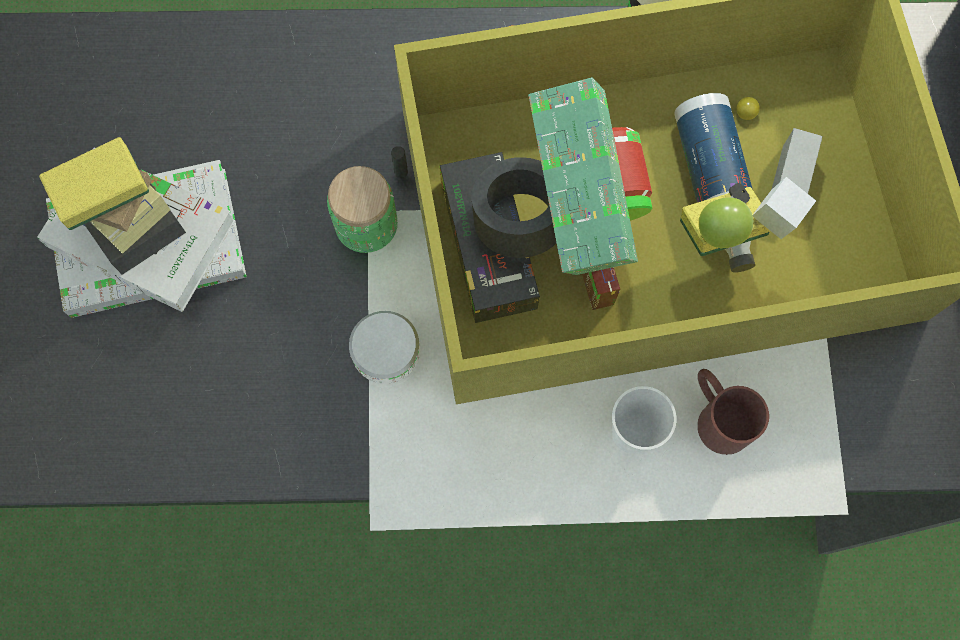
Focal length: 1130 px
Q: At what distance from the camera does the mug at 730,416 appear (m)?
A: 1.37
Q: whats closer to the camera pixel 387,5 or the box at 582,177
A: box at 582,177
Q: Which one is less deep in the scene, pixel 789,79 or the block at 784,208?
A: block at 784,208
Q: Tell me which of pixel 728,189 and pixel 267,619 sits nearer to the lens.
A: pixel 728,189
